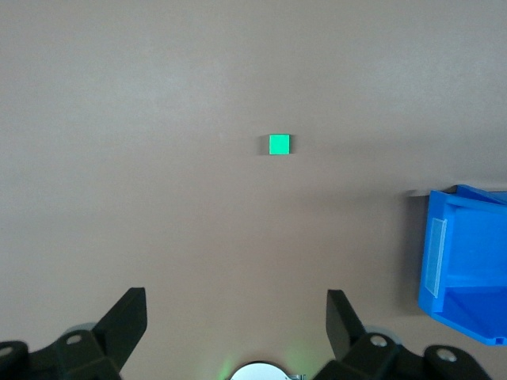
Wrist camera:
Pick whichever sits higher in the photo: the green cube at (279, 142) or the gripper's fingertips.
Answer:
The green cube at (279, 142).
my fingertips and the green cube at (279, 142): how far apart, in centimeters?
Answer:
42 centimeters.
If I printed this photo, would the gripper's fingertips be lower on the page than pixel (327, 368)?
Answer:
No.
